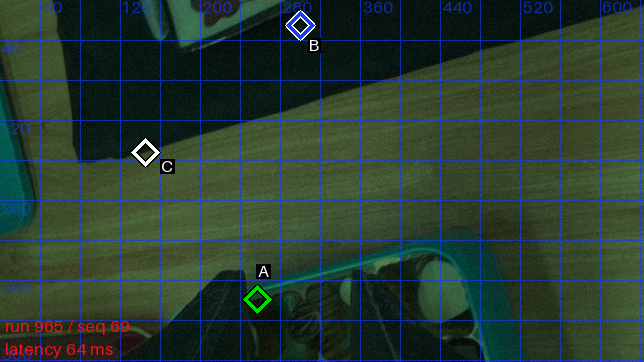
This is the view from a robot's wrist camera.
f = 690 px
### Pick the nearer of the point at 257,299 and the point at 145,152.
The point at 257,299

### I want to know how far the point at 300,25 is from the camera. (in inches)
~15.6 inches

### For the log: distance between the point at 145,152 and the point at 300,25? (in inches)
~5.8 inches

